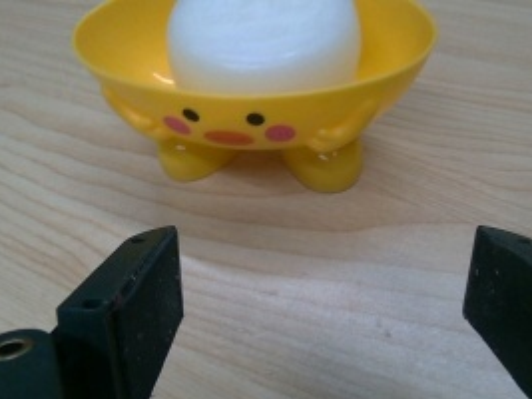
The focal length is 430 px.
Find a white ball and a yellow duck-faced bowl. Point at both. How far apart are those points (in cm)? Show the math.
White ball: at (264, 40), depth ≈ 13.1 cm
Yellow duck-faced bowl: at (226, 116), depth ≈ 13.3 cm
Gap across the image ≈ 2.5 cm
Depth gap = 13.3 − 13.1 = 0.2 cm
Straight-line distance = √(gap across the image² + depth gap²) = √(2.5² + 0.2²) = 2.5 cm
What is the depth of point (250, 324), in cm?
14.9
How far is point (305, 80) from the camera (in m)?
0.13
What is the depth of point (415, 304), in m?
0.15
